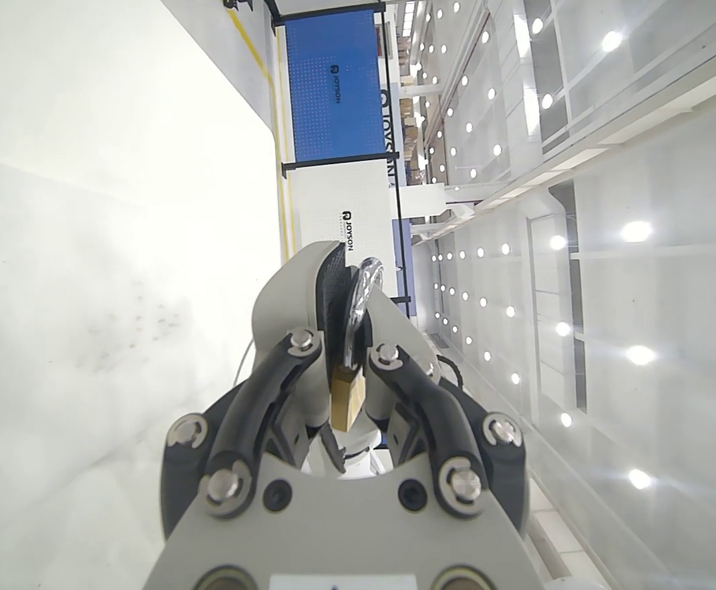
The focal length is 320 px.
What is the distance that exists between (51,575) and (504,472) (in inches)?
11.69

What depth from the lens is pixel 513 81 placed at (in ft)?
13.606

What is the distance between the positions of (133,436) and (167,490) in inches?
10.47

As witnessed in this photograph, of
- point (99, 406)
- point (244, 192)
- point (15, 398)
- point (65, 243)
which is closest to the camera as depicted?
point (15, 398)

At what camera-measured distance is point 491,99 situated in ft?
15.333

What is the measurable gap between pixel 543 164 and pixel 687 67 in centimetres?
159.4

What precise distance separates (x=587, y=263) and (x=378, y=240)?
2.931 metres

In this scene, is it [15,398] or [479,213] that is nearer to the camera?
[15,398]

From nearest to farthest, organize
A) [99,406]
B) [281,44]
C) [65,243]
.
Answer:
[65,243] < [99,406] < [281,44]

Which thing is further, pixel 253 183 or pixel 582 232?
pixel 582 232

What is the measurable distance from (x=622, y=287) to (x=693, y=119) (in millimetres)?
1819

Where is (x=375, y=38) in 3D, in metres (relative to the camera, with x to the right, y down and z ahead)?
(0.161, -2.406, 2.788)

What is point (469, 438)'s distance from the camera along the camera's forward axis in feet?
0.234

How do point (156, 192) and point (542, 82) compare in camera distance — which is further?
point (542, 82)

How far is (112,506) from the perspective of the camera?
24.5cm

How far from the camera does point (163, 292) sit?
1.015ft

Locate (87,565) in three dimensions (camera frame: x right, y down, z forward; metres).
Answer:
(-0.196, 0.198, 0.217)

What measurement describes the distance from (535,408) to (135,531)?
231.84 inches

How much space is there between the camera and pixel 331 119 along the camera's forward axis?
284.5 cm

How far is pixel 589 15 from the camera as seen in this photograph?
3.159m

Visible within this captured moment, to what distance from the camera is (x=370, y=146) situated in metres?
2.865

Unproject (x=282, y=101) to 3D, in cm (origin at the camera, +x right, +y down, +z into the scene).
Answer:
(-70.6, -180.4, 282.2)

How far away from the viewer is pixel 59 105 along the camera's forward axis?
194 millimetres
